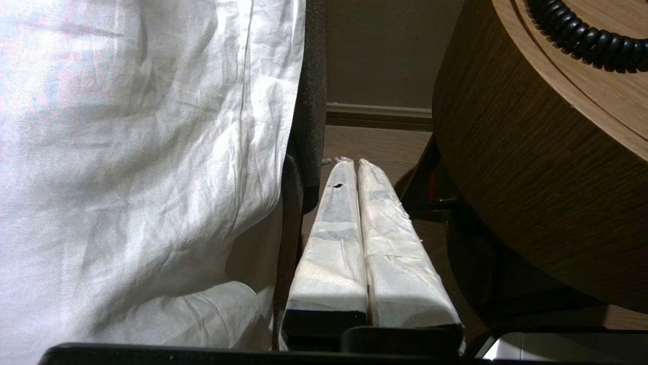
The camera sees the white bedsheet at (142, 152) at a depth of 153 millimeters.
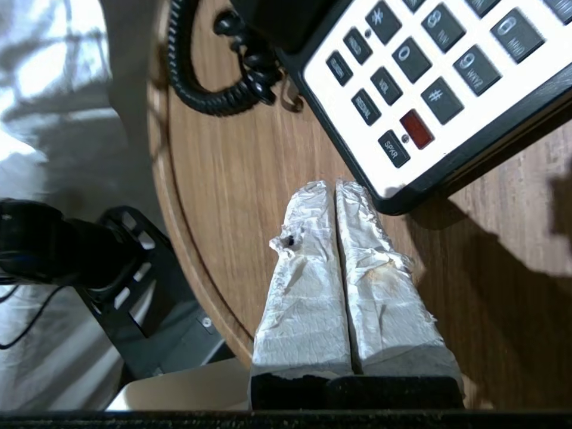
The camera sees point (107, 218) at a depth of 587 millimeters.
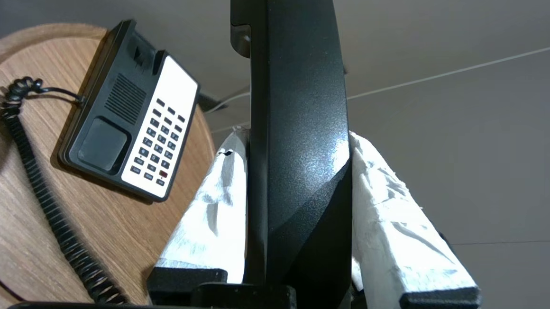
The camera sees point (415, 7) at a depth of 607 millimeters.
